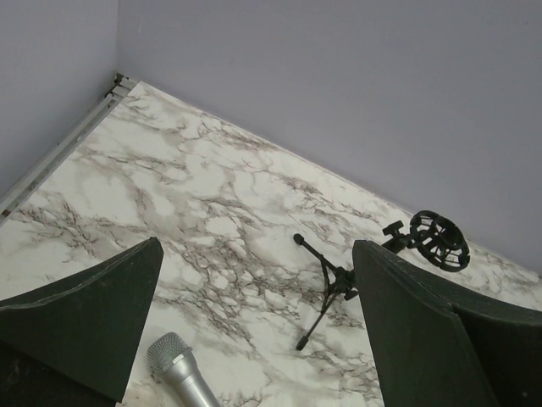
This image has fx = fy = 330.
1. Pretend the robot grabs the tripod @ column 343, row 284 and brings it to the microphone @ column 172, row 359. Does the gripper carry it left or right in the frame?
Left
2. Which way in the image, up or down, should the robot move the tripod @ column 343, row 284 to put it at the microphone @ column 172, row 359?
Down
